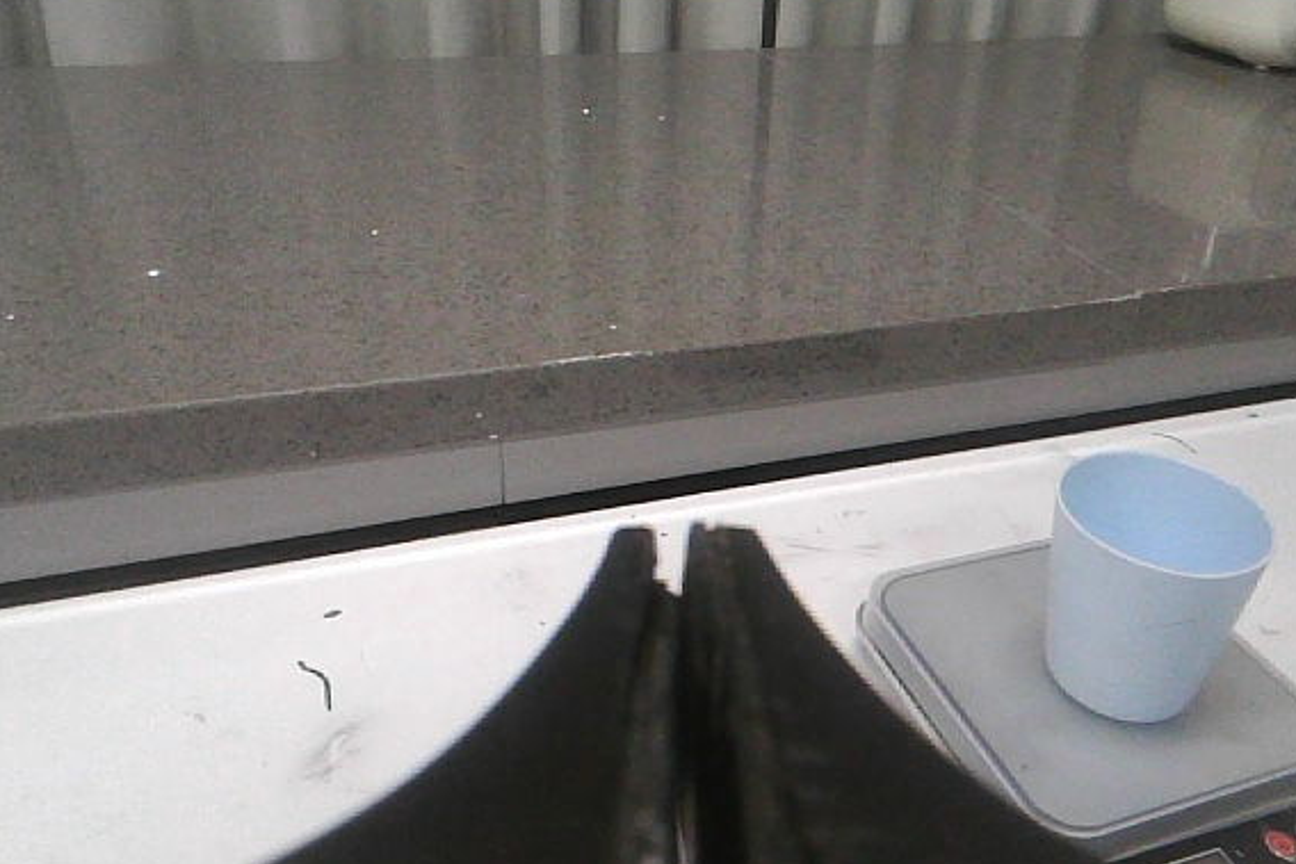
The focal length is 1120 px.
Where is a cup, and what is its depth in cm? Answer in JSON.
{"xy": [1162, 545], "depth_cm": 43.5}
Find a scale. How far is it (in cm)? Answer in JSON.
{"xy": [1224, 803], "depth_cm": 40.9}
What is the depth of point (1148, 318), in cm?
66.3
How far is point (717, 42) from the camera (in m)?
1.196
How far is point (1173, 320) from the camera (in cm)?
67.1
